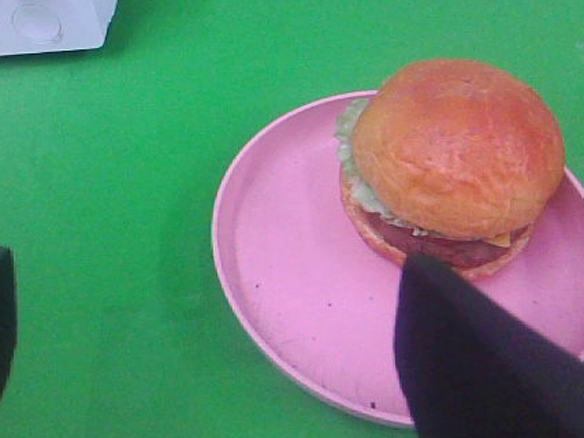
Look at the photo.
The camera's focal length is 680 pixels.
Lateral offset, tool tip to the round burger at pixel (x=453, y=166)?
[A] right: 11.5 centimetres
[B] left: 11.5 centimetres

A

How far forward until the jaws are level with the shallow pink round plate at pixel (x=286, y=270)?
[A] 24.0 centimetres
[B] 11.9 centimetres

A

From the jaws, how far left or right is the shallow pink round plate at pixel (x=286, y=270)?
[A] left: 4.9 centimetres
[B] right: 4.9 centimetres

B

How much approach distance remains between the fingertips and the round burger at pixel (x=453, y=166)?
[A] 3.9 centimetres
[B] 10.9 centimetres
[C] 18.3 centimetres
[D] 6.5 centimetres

C

